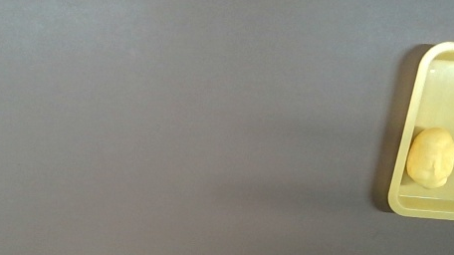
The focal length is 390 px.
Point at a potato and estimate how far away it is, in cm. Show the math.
Pixel: (432, 151)
Endpoints: (426, 187), (436, 127)
Size in pixels = √((436 − 426)² + (187 − 127)²) = 61 px
Physical size ≈ 9.0 cm
Distance = focal length × physical size ÷ size in pixels = 390 × 9.0 ÷ 61 = 57.5 cm
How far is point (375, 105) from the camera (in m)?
0.58
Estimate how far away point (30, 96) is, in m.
0.60
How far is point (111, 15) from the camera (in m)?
0.56
